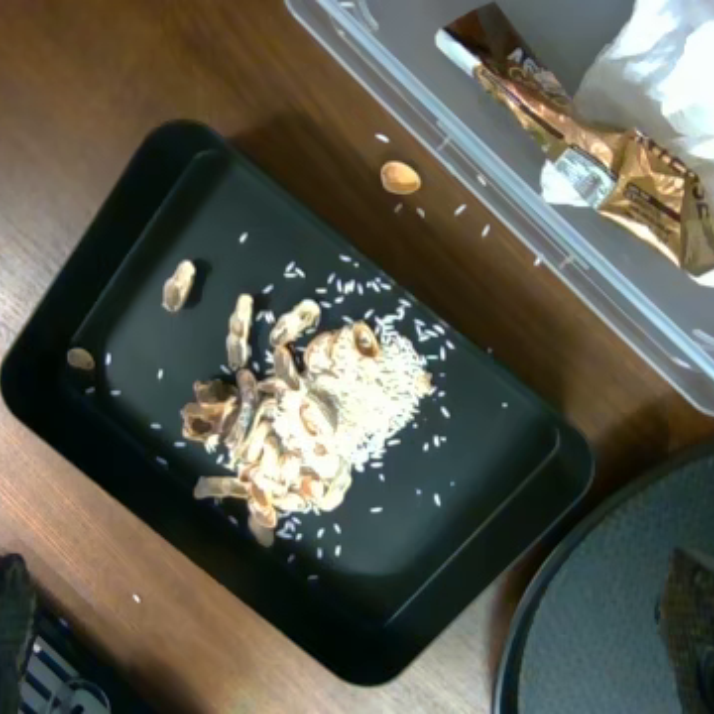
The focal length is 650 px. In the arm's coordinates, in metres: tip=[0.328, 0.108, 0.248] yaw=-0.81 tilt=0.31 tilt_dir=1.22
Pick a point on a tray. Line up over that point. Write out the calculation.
Tray: at (361, 603)
Where the gripper would land: (418, 340)
Gap right in the picture ≈ -0.029 m
Gap up in the picture ≈ -0.159 m
Picture right, in the arm's axes = (cos(yaw), sin(yaw)) = (cos(-0.81), sin(-0.81)) = (0.689, -0.724)
Picture up, in the arm's axes = (-sin(yaw), cos(yaw)) = (0.724, 0.689)
Move = gap right × picture right + gap up × picture up = -0.029 × (0.689, -0.724) + (-0.159) × (0.724, 0.689) = (-0.135, -0.089) m
Target = tip + move = (0.328, 0.108) + (-0.135, -0.089) = (0.193, 0.019) m
Length of the move = √((-0.135)² + (-0.089)²) = 0.162 m
Lined up to begin with (within 0.02 m)? 0.162 ≥ 0.02, so no
